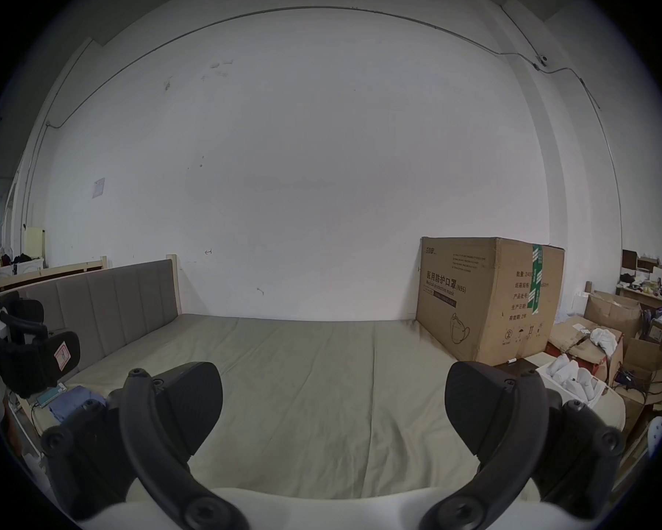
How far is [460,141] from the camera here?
1.037 meters

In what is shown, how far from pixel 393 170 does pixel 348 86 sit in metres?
0.658

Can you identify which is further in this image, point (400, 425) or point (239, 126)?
point (239, 126)

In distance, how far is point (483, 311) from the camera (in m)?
0.592

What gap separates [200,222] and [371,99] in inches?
51.10

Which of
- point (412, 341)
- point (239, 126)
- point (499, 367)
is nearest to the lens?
point (499, 367)

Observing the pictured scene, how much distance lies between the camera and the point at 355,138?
106.0 centimetres

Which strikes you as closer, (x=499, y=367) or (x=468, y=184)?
(x=499, y=367)

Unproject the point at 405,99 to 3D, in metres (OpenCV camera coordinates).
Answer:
(0.483, -1.072, 1.020)

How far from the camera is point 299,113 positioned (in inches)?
40.81

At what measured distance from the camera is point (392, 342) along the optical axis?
87.3 cm

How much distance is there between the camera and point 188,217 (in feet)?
3.539

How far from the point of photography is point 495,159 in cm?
103.6

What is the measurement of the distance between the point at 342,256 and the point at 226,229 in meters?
0.682

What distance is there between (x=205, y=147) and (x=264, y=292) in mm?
1005

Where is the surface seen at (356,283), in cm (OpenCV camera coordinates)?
(14.1, 10.2, 115.0)

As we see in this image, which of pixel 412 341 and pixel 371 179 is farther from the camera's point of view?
pixel 371 179

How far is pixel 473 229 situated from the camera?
1.098 metres

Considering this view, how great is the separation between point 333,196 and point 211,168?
30.28 inches

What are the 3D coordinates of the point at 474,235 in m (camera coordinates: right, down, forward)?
(0.892, -0.186, 1.098)

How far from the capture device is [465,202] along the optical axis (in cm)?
108.4

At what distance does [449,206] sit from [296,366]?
117.1 cm

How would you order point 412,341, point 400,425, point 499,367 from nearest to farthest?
point 400,425, point 499,367, point 412,341
